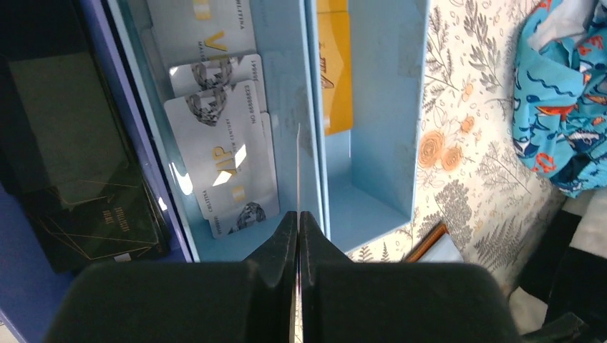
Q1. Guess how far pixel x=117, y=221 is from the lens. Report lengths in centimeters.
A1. ~17 centimeters

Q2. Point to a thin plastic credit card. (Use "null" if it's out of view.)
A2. x=298, y=167

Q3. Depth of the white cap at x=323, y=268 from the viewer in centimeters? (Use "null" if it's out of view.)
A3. null

